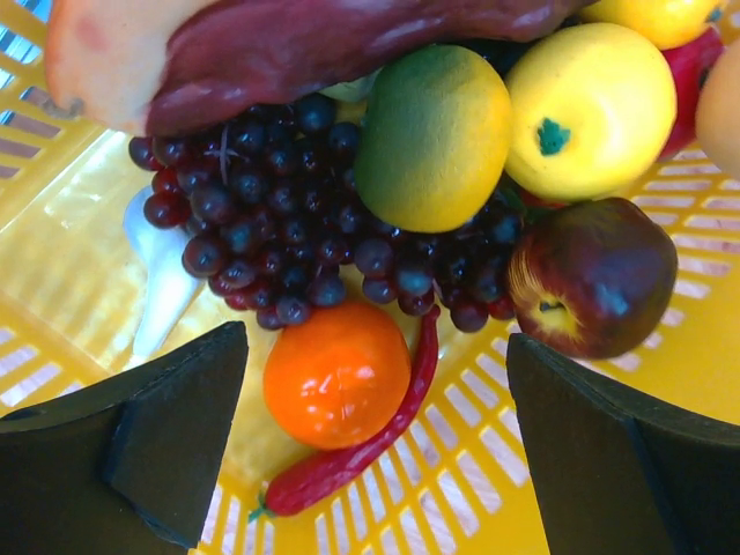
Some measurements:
Question: If you want to line up with the yellow lemon near (592, 91), is it a left or a right move?
Answer: Right

Question: Tool tip moves 20 mm along its heading. Still short of the orange toy fruit afterwards? (yes/no)
Answer: Yes

Question: The orange toy fruit — left of the gripper or not? (yes/no)
Answer: Yes

